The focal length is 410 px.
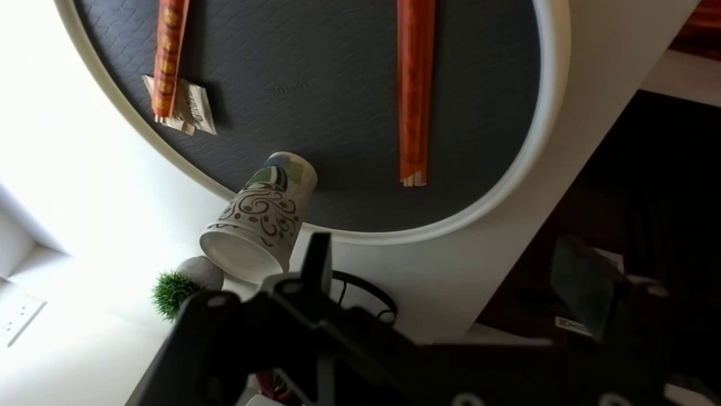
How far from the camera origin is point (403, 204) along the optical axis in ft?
1.495

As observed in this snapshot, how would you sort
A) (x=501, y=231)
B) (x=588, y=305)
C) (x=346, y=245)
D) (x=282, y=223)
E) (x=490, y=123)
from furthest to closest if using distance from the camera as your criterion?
(x=346, y=245) → (x=501, y=231) → (x=282, y=223) → (x=490, y=123) → (x=588, y=305)

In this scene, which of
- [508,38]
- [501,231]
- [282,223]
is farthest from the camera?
[501,231]

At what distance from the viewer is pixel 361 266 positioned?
0.620m

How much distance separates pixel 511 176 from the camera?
36.9 cm

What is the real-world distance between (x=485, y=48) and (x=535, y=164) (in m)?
0.137

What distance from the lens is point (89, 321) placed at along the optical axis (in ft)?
3.251

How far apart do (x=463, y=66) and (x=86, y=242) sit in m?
0.902

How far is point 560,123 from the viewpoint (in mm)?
346

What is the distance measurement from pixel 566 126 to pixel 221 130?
344 millimetres

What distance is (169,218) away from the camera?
67.1 centimetres

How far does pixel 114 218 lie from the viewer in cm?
74.3

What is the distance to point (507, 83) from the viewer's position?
31.2cm

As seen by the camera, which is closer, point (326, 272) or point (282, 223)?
point (326, 272)

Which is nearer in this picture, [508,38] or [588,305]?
[588,305]

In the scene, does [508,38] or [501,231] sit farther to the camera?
[501,231]

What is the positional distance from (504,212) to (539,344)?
1.202 ft

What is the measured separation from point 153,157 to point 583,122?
1.651ft

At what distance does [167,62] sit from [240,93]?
7.0 centimetres

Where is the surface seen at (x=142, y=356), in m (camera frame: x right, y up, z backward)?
(-0.522, -0.359, -0.977)

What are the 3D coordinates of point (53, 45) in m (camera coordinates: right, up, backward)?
(-0.341, 0.175, -0.454)

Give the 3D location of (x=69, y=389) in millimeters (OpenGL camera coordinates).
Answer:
(-643, -403, -902)

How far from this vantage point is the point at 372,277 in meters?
0.638
